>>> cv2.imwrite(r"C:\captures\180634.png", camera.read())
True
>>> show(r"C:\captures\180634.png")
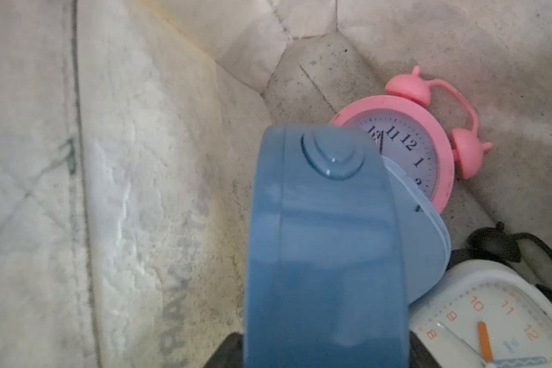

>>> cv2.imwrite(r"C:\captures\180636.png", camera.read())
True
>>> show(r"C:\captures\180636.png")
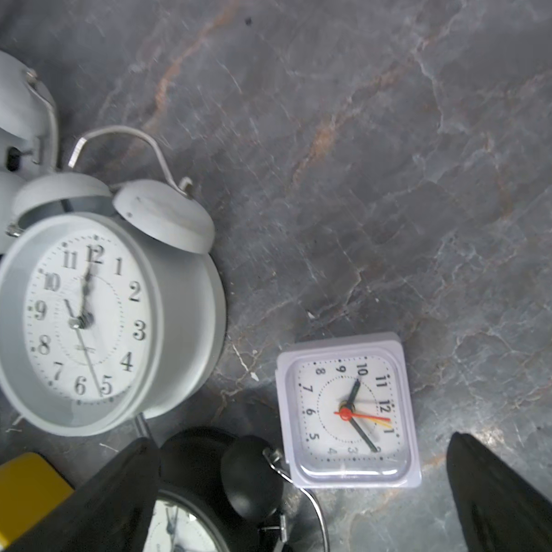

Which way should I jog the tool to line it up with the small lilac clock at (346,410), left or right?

The lateral correction needed for the small lilac clock at (346,410) is to the right.

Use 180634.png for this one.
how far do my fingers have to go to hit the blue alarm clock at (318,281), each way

Relative to the gripper's fingertips, the blue alarm clock at (318,281) is positioned 1 millimeter to the left, 36 millimeters up and 10 millimeters back.

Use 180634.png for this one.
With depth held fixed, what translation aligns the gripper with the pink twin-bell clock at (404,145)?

To aim the arm at the pink twin-bell clock at (404,145), jog it 61 millimeters to the right and 12 millimeters up.

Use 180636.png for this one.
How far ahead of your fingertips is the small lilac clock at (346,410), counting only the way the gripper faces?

Depth-wise, along the approach, the small lilac clock at (346,410) lies in front of the fingers by 38 millimeters.

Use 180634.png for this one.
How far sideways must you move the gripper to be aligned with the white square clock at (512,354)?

Laterally, the white square clock at (512,354) lies away from the gripper tips by 107 millimeters to the right.

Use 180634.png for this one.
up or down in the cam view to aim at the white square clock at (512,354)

For the jaws to point directly at the white square clock at (512,354), the camera frame direction is down.

